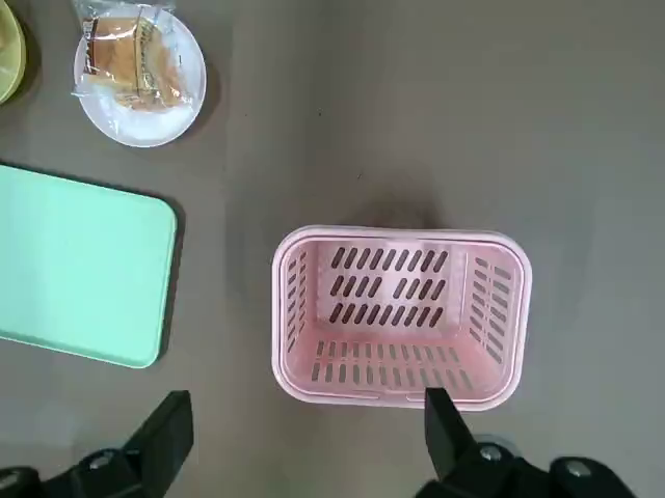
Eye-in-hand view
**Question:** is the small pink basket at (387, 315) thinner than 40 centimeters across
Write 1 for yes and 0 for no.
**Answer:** 1

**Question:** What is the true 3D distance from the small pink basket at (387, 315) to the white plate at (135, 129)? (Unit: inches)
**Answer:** Close to 17.6 inches.

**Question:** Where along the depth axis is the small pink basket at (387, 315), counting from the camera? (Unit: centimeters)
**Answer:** 59.1 centimeters or so.

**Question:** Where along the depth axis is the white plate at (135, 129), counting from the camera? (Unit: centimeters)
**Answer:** Approximately 56.4 centimeters.

